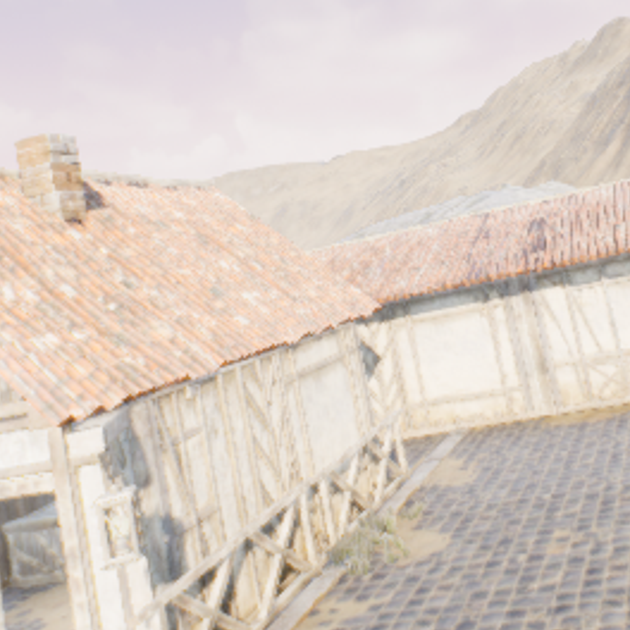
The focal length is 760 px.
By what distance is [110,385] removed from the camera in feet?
27.3

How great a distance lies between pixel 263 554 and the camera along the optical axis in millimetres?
10284

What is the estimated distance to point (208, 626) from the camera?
8.65 metres

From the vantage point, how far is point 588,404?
15.3 meters

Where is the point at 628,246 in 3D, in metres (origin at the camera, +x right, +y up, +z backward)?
(5.96, 1.23, -13.74)

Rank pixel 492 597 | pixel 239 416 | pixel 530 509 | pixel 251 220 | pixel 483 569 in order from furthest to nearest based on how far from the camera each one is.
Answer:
pixel 251 220 → pixel 530 509 → pixel 239 416 → pixel 483 569 → pixel 492 597

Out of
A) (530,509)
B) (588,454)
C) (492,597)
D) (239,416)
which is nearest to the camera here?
(492,597)

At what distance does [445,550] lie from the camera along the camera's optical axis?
1042cm

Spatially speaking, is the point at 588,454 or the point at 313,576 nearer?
the point at 313,576

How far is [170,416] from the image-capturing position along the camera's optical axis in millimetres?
9074

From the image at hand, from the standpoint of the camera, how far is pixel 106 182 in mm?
12948

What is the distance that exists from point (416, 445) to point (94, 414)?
954 cm

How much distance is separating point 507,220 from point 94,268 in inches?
409

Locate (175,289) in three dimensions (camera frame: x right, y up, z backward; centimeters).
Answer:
(-173, 41, -1081)

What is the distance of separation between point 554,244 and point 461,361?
10.5 feet

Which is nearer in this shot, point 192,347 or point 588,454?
point 192,347

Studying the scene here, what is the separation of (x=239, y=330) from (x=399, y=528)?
3.76 metres

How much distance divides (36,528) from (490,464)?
7.23 metres

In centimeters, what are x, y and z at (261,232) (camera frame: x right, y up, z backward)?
(-91, 159, -1467)

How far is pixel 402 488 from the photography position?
44.2ft

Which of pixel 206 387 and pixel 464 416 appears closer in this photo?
pixel 206 387

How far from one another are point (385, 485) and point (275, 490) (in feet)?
11.3

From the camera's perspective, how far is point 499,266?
49.7 feet
